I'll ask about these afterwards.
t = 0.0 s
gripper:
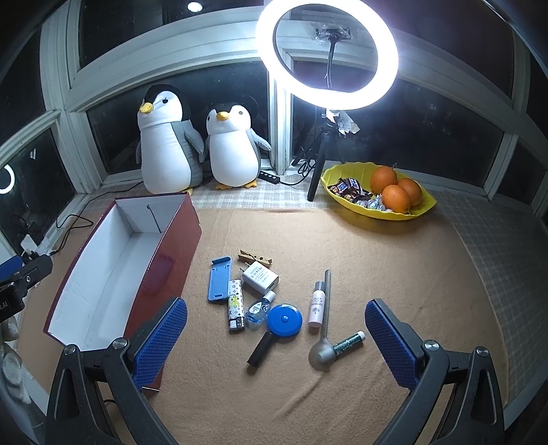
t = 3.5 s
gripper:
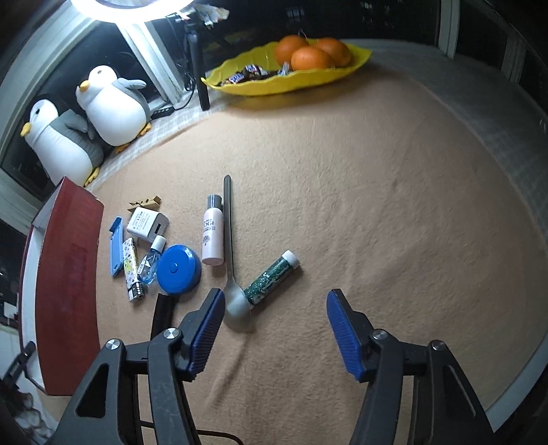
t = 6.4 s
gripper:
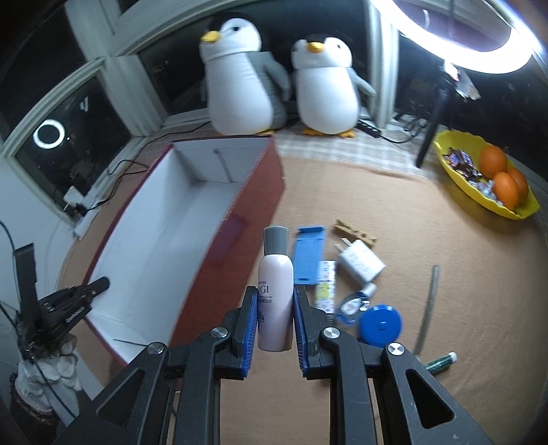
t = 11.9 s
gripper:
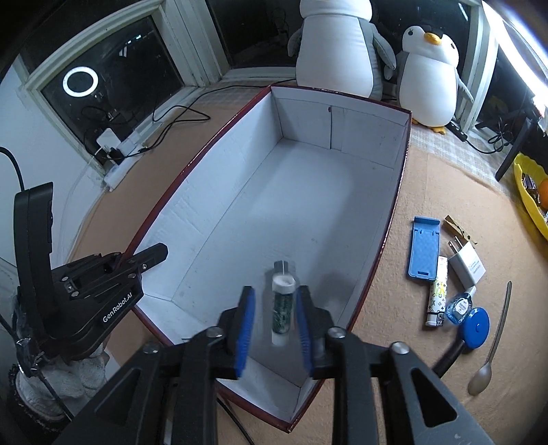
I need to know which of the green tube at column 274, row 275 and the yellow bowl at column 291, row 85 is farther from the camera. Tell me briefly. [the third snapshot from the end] The yellow bowl is the more distant one.
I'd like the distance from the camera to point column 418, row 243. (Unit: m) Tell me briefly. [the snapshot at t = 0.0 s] Approximately 0.390 metres.
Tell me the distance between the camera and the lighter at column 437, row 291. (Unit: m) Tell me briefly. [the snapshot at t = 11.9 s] The depth is 0.174 metres.
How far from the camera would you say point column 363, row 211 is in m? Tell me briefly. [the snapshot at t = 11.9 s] It's 0.241 metres away.
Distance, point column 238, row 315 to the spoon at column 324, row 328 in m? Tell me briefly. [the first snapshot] Roughly 0.127 metres.
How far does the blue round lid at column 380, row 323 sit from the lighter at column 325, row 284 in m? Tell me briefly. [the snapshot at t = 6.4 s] ~0.080 metres
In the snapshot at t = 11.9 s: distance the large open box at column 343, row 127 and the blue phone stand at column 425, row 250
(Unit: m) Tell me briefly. approx 0.188 metres
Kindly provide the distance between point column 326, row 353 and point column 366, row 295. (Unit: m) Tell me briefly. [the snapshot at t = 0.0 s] Around 0.124 metres, point to point.
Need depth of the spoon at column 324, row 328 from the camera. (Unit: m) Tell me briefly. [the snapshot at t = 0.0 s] Around 0.282 metres.
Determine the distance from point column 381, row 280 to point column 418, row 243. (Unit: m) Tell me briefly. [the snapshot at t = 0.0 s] My estimate is 0.156 metres.
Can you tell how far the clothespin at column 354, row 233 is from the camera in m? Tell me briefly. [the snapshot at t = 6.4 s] 0.260 metres from the camera.
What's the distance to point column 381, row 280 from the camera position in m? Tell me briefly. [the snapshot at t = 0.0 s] Roughly 0.334 metres from the viewpoint.
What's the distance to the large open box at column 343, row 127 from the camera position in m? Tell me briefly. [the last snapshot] It's 0.246 metres away.
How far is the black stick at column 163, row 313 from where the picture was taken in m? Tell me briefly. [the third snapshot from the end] Its depth is about 0.176 metres.
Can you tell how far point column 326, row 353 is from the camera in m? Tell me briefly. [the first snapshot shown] 0.244 metres.
